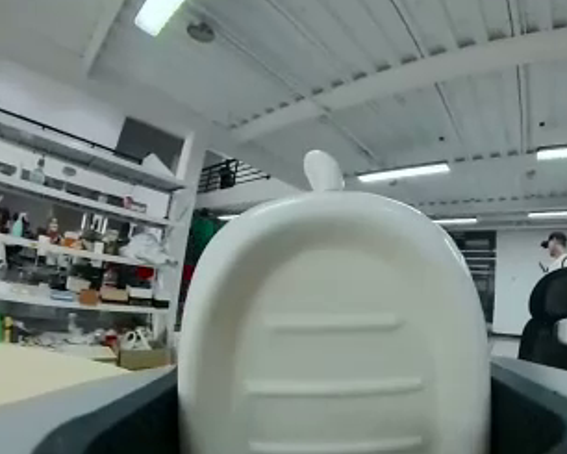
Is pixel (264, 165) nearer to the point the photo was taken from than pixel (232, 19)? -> no
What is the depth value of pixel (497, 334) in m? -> I'd estimate 4.32 m.
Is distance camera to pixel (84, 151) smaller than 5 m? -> yes
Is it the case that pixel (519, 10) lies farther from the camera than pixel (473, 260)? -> no
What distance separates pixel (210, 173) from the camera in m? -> Depth: 6.50 m.
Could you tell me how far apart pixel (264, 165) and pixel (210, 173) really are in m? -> The distance is about 2.92 m.
